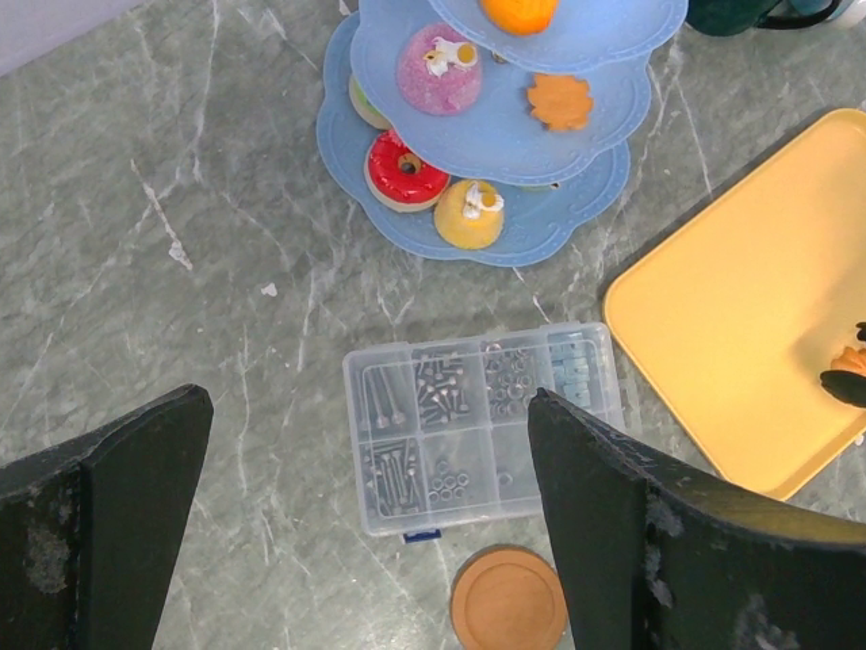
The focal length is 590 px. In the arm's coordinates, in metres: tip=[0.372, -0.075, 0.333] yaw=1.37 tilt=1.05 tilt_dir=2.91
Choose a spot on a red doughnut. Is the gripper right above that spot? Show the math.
Red doughnut: at (405, 182)
Where the gripper would land: (364, 413)
Error right in the image ≈ 0.028 m
Error up in the image ≈ 0.177 m
Image right, in the arm's axes = (cos(yaw), sin(yaw)) = (cos(1.37), sin(1.37)) = (0.199, 0.980)
Image up, in the arm's axes = (-sin(yaw), cos(yaw)) = (-0.980, 0.199)
Move = error right * image right + error up * image up = 0.028 * (0.199, 0.980) + 0.177 * (-0.980, 0.199) = (-0.168, 0.063) m
Goal = tip + move = (0.372, -0.075) + (-0.168, 0.063) = (0.204, -0.012) m
Distance to move = sqrt((-0.168)^2 + 0.063^2) = 0.179 m
Lined up (within 0.02 m)? 0.179 >= 0.02, so no
